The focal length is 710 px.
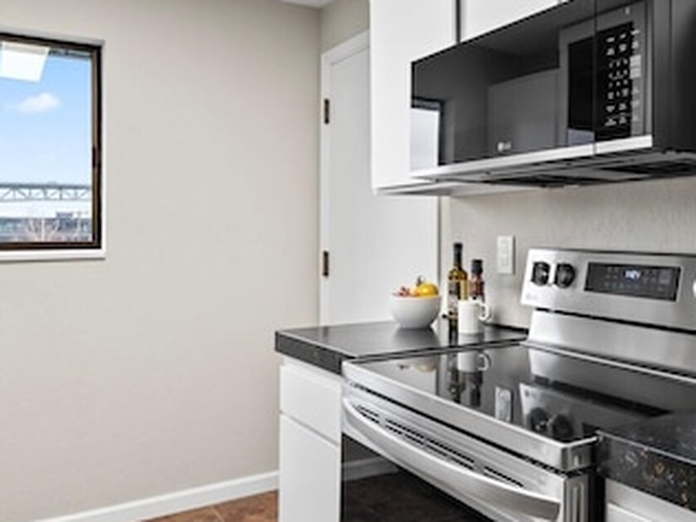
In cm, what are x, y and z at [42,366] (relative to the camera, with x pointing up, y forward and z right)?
(-42, 311, -120)

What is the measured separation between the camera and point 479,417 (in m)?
1.27

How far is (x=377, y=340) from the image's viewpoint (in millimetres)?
2095

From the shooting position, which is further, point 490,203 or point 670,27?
point 490,203

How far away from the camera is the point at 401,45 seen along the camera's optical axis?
2168 millimetres

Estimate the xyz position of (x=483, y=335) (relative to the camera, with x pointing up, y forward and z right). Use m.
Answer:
(-0.23, 2.16, 0.42)

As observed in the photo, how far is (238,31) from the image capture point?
134 inches

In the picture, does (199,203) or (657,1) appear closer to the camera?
(657,1)

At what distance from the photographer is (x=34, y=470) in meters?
3.11

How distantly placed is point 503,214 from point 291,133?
5.02 ft

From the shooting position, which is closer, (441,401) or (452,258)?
(441,401)

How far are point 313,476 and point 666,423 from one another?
1.13 meters

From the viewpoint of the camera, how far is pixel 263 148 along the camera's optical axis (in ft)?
11.4

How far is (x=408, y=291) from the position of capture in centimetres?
235

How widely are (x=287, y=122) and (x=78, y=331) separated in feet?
4.29

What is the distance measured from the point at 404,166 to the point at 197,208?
4.71ft

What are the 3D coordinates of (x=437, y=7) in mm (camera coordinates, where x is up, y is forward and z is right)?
(711, 1971, 254)

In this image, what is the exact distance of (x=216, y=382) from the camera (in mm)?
3435

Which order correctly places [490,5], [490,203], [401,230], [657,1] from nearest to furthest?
[657,1], [490,5], [490,203], [401,230]

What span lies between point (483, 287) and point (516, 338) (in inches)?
11.6

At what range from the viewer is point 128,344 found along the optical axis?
3.26 metres

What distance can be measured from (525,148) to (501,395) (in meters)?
0.55

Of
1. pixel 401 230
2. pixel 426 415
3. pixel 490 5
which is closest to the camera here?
pixel 426 415
